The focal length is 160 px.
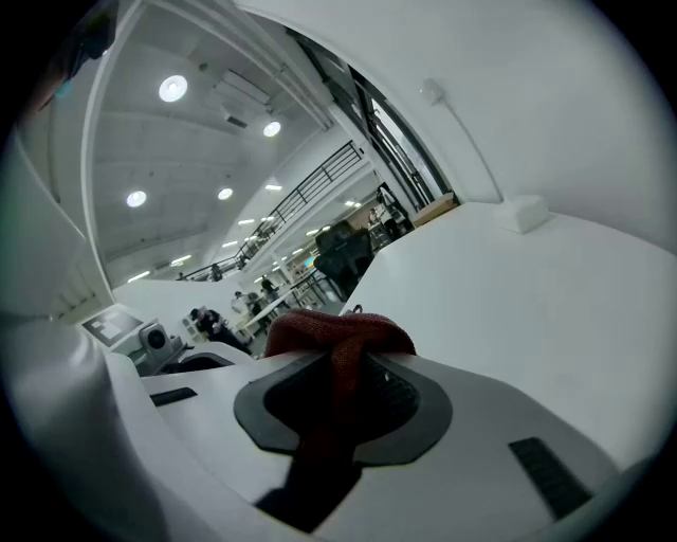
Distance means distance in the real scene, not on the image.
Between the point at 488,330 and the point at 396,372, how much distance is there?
16.4cm

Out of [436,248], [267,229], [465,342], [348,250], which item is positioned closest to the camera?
[465,342]

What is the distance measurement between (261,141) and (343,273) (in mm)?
5468

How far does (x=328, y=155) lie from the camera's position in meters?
4.90

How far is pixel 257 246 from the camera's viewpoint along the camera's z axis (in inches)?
235.97

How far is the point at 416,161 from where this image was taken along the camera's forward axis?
195.0cm

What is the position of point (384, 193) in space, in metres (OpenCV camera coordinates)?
(1.066, -2.027, 4.060)

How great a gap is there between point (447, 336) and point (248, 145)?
241.55 inches

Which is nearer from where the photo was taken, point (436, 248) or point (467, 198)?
point (436, 248)

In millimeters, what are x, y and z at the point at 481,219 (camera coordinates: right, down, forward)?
(443, -156, 414)

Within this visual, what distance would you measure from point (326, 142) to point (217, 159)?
356.2 cm

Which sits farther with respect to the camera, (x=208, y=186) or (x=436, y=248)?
(x=208, y=186)

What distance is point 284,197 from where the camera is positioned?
5.54 meters

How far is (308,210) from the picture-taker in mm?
5567

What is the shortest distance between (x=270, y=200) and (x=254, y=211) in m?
0.77

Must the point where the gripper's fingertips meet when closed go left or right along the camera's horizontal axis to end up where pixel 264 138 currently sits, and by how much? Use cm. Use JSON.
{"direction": "left", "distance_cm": 254.7}

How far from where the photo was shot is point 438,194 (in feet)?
6.35

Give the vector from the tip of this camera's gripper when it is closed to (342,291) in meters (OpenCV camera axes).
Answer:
(-0.023, 0.182, 1.430)

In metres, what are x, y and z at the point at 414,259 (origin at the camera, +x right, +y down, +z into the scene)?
(0.227, -0.025, 0.503)

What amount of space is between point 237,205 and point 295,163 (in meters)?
2.65

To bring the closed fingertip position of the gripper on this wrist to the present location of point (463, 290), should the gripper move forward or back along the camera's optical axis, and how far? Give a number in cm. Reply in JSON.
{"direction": "forward", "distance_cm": 12.5}

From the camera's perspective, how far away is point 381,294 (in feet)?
1.39

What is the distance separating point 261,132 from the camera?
3.70m

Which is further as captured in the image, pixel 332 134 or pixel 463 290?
pixel 332 134

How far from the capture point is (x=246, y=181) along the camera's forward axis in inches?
185.91

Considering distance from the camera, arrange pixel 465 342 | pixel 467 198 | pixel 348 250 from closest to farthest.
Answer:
pixel 465 342 → pixel 467 198 → pixel 348 250

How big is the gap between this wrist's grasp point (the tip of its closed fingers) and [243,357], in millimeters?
87
